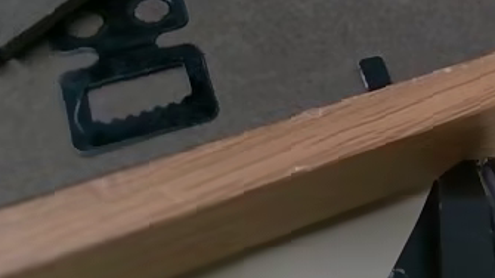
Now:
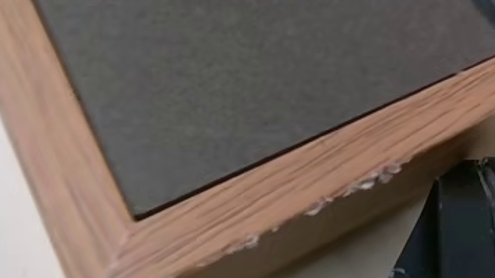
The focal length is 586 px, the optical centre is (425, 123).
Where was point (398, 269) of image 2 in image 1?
on the gripper
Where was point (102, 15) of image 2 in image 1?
out of view
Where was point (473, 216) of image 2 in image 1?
on the gripper
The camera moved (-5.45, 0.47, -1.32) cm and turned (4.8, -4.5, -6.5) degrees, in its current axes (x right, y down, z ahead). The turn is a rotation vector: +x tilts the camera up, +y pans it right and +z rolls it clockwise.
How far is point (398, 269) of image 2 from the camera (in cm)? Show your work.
Match in image 1: it moves with the camera, so can't triangulate
Depth ≈ 7.1 cm
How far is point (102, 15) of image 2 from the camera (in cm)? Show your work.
Match in image 1: out of view, so can't triangulate
Depth ≈ 9.0 cm
